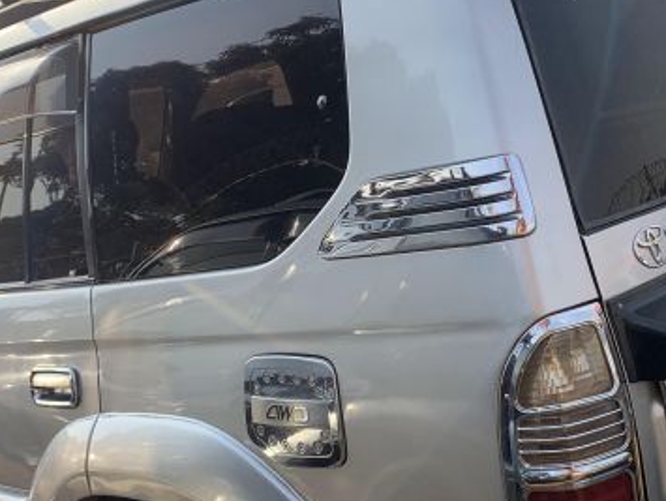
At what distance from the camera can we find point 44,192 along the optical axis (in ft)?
8.75

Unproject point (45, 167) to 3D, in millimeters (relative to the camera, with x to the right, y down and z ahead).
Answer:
(-657, -188, 2658)

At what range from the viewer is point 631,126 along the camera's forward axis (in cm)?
195

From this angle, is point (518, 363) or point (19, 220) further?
point (19, 220)

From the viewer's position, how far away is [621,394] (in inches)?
68.6

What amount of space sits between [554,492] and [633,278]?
0.37 metres

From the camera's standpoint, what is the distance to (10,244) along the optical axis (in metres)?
2.77

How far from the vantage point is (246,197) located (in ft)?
7.11

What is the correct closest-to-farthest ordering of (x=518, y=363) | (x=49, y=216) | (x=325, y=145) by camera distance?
(x=518, y=363)
(x=325, y=145)
(x=49, y=216)

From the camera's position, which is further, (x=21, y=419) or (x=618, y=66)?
(x=21, y=419)

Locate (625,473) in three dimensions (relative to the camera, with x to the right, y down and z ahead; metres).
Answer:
(0.45, 0.34, 1.73)

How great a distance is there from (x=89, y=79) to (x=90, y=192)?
0.25 m

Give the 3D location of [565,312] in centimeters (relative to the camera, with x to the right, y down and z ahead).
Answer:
(35, 9, 172)

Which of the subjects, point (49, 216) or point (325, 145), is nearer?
point (325, 145)

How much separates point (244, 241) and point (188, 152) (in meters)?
0.27

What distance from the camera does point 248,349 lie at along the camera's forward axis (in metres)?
2.09

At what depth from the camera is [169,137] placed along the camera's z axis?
7.72ft

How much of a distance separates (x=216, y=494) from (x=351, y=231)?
22.4 inches

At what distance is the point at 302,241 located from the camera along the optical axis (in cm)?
201

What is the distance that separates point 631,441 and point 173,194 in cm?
105

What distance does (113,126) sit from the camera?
2477mm

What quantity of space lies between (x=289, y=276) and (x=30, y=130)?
0.99 m

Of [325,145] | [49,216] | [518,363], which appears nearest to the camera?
[518,363]
